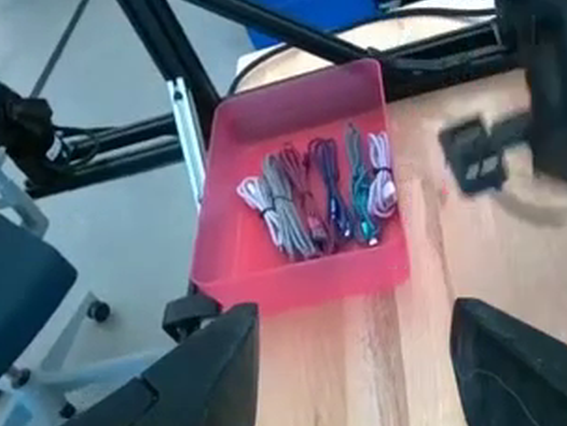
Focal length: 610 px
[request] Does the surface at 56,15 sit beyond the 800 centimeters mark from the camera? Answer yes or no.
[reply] no
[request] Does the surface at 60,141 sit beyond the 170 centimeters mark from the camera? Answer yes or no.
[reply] no
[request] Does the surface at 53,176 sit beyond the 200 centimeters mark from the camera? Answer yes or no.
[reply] no
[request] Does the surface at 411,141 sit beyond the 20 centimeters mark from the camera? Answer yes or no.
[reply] yes
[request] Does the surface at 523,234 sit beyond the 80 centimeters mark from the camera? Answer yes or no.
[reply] no
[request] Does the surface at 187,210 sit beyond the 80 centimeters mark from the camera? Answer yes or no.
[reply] yes
